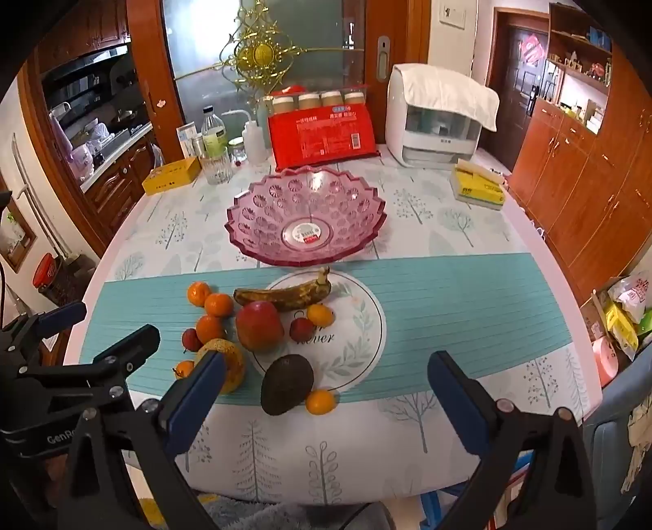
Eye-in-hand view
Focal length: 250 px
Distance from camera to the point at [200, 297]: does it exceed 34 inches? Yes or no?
no
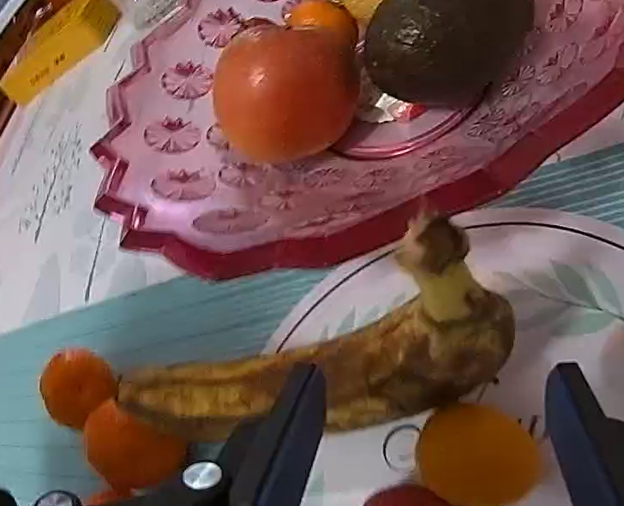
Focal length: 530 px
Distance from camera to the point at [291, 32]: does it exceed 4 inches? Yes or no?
yes
